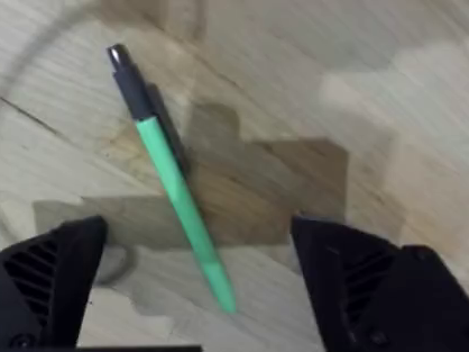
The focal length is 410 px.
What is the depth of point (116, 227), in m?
0.21
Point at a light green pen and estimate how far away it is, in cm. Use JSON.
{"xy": [127, 74], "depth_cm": 17.5}
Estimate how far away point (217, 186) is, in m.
0.20
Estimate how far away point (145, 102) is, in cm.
17.8
